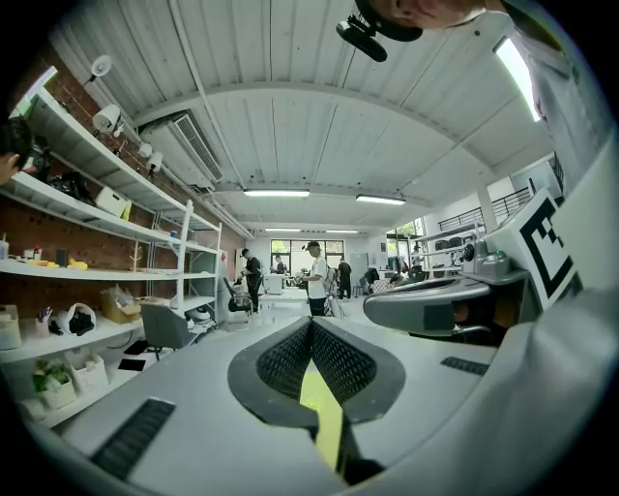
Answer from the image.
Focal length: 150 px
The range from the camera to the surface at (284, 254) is 18.3 feet.
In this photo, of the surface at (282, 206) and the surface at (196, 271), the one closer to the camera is the surface at (196, 271).
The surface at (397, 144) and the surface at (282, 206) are 11.0 feet apart.
